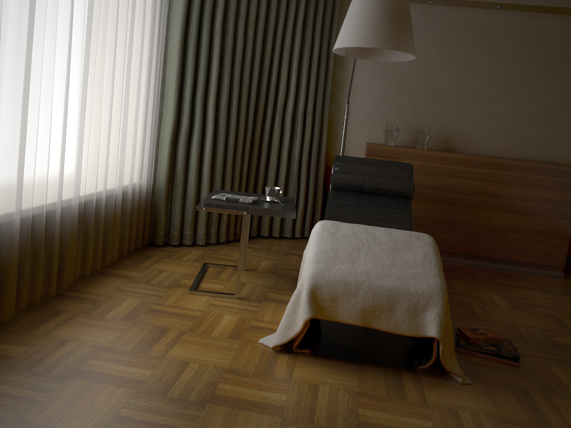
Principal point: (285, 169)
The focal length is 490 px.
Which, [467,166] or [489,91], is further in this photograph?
[489,91]

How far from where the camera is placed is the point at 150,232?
358 centimetres

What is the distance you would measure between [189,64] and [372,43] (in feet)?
4.98

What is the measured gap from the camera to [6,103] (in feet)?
6.52

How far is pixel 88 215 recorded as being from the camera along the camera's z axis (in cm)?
269

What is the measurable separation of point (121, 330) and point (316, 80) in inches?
108

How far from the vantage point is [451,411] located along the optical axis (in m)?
1.83

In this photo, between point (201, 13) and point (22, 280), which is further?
point (201, 13)

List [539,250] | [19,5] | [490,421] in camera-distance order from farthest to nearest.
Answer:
[539,250], [19,5], [490,421]

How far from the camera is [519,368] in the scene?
7.37 ft

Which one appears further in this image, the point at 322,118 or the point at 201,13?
the point at 322,118

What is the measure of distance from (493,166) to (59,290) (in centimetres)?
324

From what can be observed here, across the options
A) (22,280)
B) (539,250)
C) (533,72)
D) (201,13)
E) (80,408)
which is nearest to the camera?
(80,408)

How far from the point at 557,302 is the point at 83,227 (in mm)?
3041

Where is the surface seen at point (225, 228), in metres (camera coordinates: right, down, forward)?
(-0.47, 0.46, 3.83)

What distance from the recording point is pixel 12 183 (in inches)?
79.5

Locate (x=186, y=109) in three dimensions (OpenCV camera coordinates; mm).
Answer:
(-707, -430, 3517)

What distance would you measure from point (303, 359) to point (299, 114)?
2425mm

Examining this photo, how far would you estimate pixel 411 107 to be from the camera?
4447mm

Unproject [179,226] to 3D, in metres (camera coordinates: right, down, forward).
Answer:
(-0.78, 0.42, 3.60)

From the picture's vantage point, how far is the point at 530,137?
4328mm

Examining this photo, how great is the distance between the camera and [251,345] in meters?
2.18

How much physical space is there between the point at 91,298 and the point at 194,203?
4.05 ft
